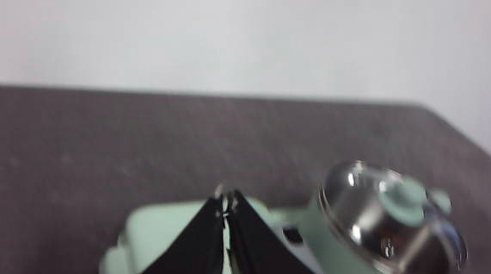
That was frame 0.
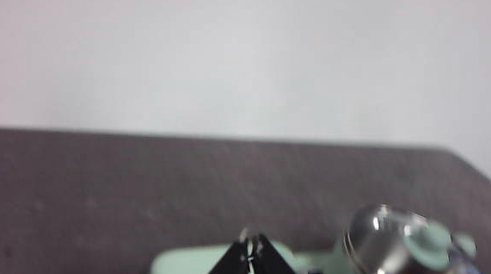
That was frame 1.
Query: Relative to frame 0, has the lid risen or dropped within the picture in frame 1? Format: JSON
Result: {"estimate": "dropped"}
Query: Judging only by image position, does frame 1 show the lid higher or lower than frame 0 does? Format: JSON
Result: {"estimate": "lower"}
